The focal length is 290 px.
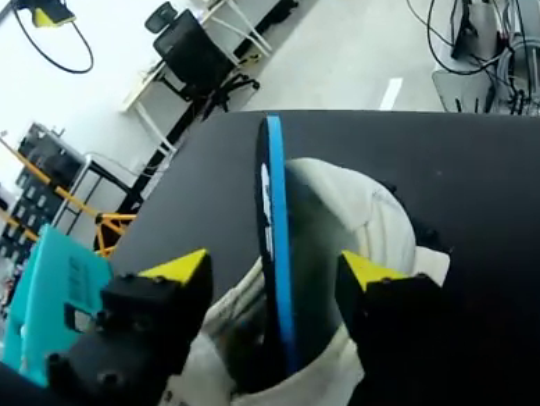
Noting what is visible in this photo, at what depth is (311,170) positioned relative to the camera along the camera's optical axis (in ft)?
0.508

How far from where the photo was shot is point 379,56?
1.608m

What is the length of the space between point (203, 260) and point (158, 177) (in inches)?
122.02

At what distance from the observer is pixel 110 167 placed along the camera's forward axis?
2799 mm

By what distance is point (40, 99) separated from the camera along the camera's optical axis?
213.0 centimetres

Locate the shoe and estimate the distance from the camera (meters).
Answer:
(369, 207), 0.140 meters

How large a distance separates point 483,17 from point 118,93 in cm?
312.6

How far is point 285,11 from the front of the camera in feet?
10.654

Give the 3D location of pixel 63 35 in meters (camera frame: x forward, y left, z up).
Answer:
(2.086, 2.179, 1.608)

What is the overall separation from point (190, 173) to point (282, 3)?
386.5 cm

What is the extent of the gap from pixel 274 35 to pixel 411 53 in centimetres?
216.1

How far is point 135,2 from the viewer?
2.424 metres

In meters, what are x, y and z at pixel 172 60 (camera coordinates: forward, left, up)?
(1.977, 0.763, 1.075)

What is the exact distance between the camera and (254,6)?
3146 millimetres

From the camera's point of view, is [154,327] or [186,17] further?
[186,17]

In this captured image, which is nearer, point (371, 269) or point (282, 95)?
point (371, 269)

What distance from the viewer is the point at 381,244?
0.437 feet

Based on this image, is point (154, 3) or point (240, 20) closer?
point (154, 3)

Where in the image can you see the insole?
(275, 227)
